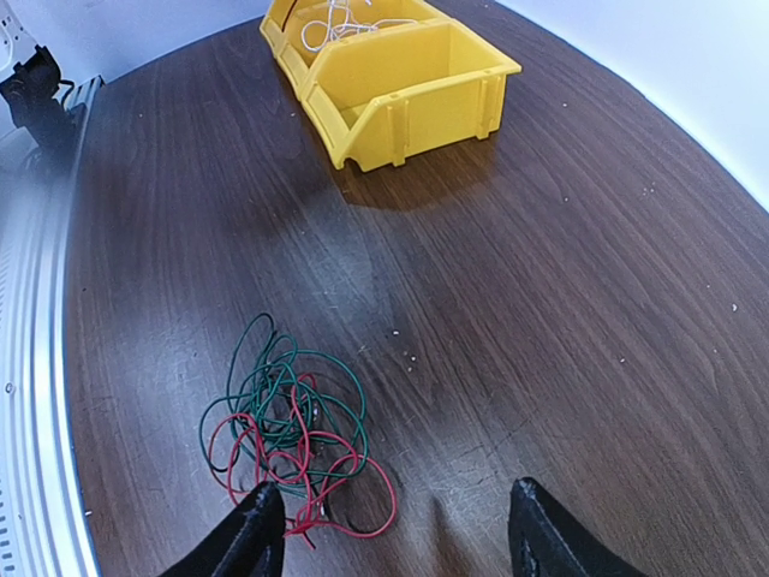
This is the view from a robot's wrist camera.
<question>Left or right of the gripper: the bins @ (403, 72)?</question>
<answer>right</answer>
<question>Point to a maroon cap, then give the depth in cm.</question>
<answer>No maroon cap visible.</answer>
